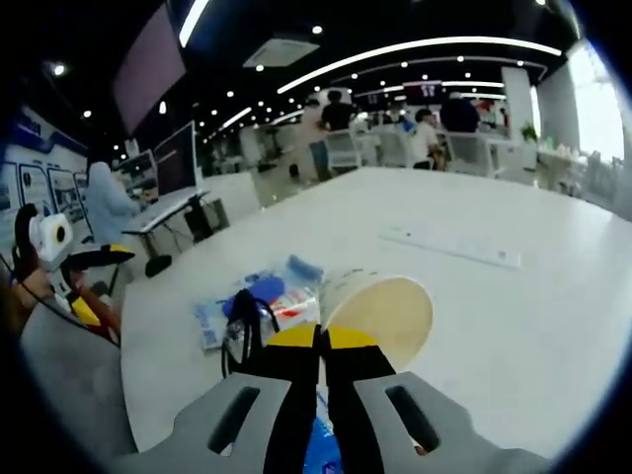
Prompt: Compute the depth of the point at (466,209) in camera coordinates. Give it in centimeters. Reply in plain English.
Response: It's about 43.0 centimetres away.

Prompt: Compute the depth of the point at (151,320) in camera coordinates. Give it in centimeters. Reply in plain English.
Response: It's about 28.1 centimetres away.

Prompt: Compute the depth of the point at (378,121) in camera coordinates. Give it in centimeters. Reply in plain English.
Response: It's about 290.6 centimetres away.

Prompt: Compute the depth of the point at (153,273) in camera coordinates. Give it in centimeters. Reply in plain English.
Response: It's about 43.6 centimetres away.

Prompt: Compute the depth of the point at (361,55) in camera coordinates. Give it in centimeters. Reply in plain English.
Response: It's about 301.4 centimetres away.

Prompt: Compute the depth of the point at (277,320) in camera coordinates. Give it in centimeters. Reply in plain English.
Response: It's about 20.2 centimetres away.

